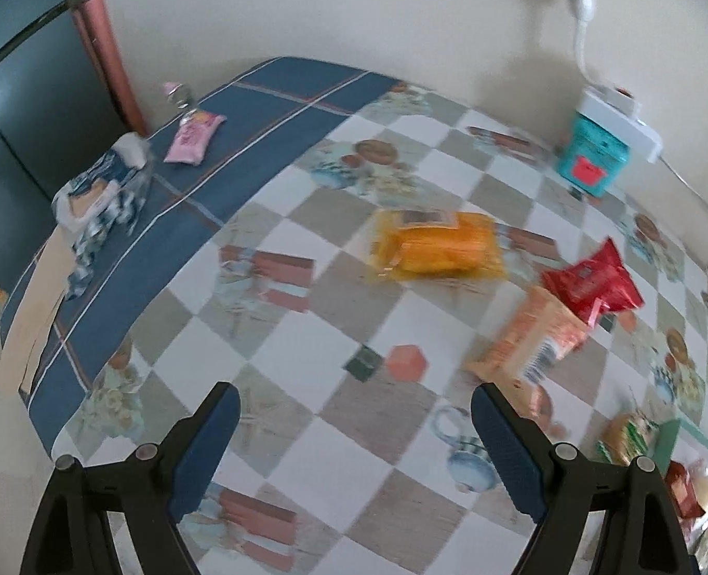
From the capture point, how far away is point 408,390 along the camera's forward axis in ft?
0.715

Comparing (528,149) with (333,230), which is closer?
(333,230)

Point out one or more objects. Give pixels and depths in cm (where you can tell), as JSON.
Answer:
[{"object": "pink sachet", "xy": [193, 137], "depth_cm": 32.5}, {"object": "tablecloth", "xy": [250, 113], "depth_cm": 39.2}, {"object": "blue-and-white crumpled bag", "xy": [106, 192], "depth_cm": 28.2}, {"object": "tray", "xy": [672, 436]}]

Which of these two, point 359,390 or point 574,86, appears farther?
point 574,86

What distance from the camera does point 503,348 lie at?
201mm

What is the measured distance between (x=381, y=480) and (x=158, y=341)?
0.688 feet

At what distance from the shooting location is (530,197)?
0.310m

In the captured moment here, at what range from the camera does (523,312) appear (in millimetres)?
220

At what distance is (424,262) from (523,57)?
0.334 meters

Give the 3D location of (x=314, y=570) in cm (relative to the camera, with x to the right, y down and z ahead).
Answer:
(-2.7, 19.4, 15.4)

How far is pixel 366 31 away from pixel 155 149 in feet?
1.218

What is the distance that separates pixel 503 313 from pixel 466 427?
3.91 inches

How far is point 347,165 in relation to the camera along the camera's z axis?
1.073 feet

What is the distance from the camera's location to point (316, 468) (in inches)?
7.55

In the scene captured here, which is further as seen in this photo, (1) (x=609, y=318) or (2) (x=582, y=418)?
(1) (x=609, y=318)

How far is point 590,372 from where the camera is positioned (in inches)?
8.51

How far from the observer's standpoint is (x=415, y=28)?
34.6cm

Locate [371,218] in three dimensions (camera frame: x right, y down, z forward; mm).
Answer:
(16, -64, 291)
